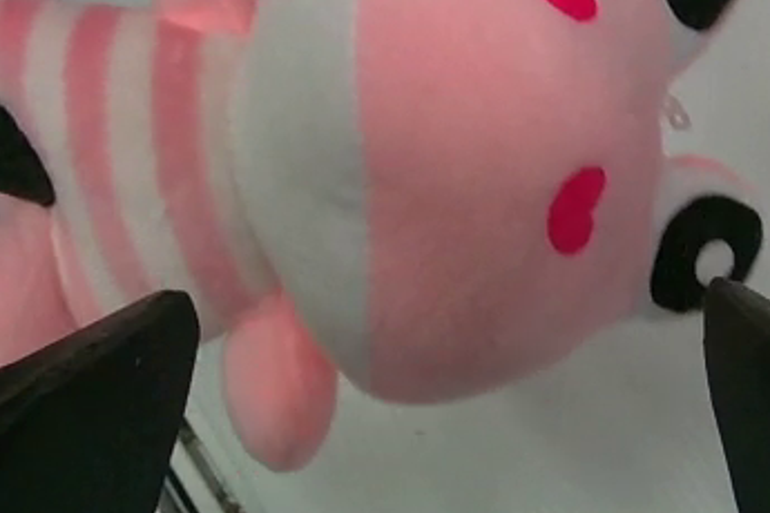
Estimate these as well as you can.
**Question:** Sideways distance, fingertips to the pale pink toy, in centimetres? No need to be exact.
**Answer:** Left 1 cm.

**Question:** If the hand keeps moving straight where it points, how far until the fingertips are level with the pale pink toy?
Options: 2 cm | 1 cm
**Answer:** 2 cm

